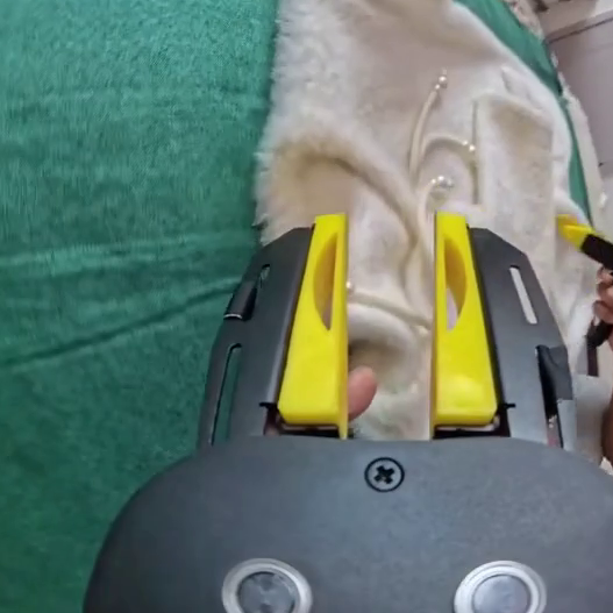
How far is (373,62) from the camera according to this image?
6.99 inches

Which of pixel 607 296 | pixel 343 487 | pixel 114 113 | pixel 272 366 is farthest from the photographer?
pixel 607 296

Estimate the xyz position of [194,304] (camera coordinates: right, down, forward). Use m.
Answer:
(-0.048, 0.000, 0.141)

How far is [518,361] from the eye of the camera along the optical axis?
0.067 meters

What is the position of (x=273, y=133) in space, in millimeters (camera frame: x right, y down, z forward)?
(-19, -82, 147)

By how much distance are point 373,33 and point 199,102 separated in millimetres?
138

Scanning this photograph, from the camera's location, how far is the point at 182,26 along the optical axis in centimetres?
12.3

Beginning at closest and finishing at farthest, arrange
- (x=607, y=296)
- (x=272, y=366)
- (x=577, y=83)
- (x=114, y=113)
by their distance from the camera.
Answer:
1. (x=272, y=366)
2. (x=114, y=113)
3. (x=607, y=296)
4. (x=577, y=83)

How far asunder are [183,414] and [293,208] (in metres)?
0.106

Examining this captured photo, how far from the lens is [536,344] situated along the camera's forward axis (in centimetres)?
6.8

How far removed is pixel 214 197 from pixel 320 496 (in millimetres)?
127

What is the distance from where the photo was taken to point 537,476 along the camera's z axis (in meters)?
0.045

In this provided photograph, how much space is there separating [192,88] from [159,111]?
0.020 metres

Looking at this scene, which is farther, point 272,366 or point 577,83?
point 577,83

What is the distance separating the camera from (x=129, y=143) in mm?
121

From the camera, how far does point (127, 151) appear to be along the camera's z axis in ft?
0.397

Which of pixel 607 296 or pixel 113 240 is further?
pixel 607 296

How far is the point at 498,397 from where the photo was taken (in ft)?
0.210

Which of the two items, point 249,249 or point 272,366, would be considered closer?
point 272,366

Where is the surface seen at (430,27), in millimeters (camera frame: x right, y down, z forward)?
(96, -240, 200)

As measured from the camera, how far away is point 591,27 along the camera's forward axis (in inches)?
38.12

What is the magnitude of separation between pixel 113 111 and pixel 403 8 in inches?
8.73

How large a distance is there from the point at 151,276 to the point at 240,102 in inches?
3.68
